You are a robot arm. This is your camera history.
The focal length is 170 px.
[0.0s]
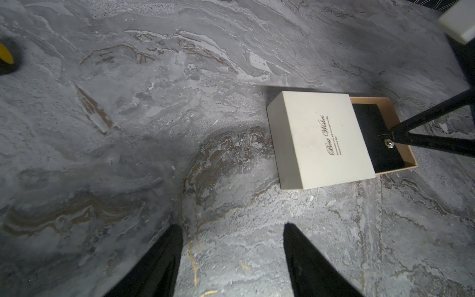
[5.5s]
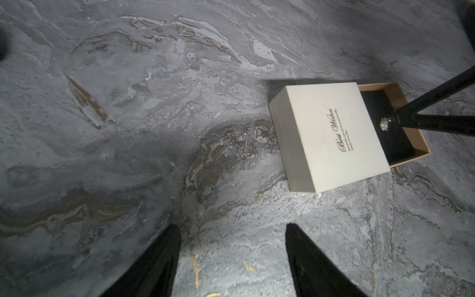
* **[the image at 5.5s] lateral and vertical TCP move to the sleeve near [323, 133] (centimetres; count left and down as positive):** [-8, -2]
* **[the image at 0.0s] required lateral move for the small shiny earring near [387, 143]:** right
